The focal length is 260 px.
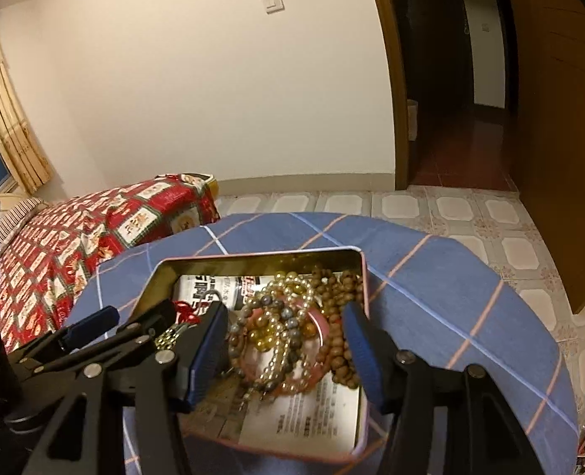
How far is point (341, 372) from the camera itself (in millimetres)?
153

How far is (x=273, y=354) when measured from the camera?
0.590 ft

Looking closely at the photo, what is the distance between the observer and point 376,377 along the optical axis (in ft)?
0.239

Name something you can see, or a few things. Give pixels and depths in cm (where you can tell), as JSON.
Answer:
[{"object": "pink bangle", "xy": [323, 325]}, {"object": "red patterned cover", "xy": [80, 241], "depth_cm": 38.5}, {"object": "blue checked cloth", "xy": [456, 291], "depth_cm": 17.7}, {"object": "open metal tin", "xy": [362, 291]}, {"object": "open wooden doorway", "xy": [448, 83], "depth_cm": 189.3}]

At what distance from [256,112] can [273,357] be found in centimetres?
127.9

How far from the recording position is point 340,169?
132.8cm

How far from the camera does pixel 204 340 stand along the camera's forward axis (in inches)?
3.30

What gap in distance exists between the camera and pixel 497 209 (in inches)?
39.89

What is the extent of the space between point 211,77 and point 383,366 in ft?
4.643

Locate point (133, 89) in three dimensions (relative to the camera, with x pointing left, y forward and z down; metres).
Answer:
(0.995, 1.188, -0.947)

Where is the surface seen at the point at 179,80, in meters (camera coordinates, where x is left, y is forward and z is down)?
(0.613, 1.125, -0.879)

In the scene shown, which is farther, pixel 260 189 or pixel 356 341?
pixel 260 189

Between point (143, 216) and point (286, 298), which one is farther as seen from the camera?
point (143, 216)

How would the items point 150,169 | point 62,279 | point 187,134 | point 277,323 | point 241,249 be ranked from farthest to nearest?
point 150,169 > point 187,134 > point 62,279 > point 241,249 > point 277,323

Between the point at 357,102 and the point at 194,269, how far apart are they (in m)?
1.115

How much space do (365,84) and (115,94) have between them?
1567mm

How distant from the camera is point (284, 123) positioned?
1.216 meters

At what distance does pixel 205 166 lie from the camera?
152.8cm
